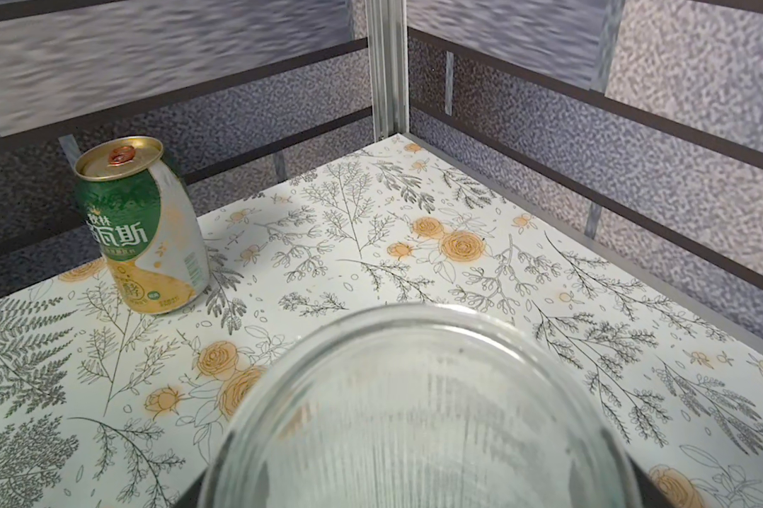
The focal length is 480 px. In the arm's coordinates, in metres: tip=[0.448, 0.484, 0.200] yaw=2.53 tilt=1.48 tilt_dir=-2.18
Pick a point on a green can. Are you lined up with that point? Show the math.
Green can: pixel (132, 192)
Where the gripper would land if lowered vertically: below the image
Gap right in the image ≈ -0.187 m
Gap up in the image ≈ 0.207 m
Image right, in the arm's axes = (cos(yaw), sin(yaw)) = (cos(2.53), sin(2.53)) = (-0.819, 0.574)
Image up, in the arm's axes = (-sin(yaw), cos(yaw)) = (-0.574, -0.819)
Move = gap right * image right + gap up * image up = -0.187 * (-0.819, 0.574) + 0.207 * (-0.574, -0.819) = (0.034, -0.277) m
Target = tip + move = (0.448, 0.484) + (0.034, -0.277) = (0.482, 0.207) m
Distance to move = sqrt(0.034^2 + (-0.277)^2) = 0.279 m
Lined up (within 0.02 m)? 0.279 >= 0.02, so no
